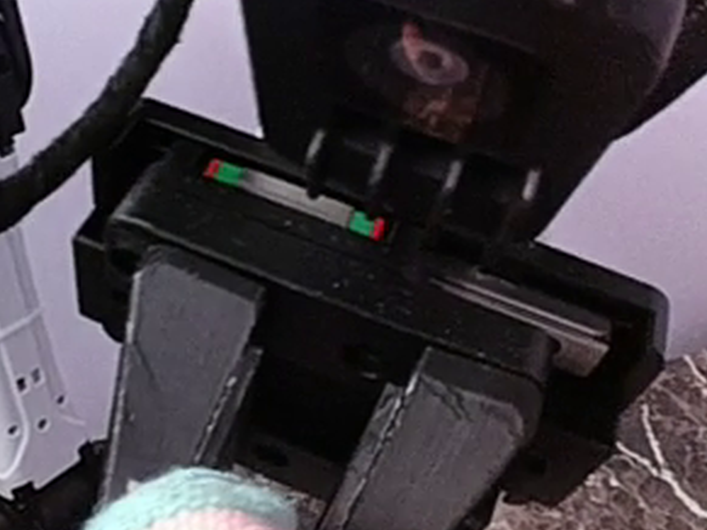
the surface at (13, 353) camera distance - 404 millimetres
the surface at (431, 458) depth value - 124 millimetres
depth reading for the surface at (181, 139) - 138 millimetres
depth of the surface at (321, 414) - 157 millimetres
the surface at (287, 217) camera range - 132 millimetres
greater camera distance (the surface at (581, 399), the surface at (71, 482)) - the surface at (71, 482)
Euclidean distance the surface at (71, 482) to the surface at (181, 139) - 365 millimetres
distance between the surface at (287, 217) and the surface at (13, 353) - 322 millimetres
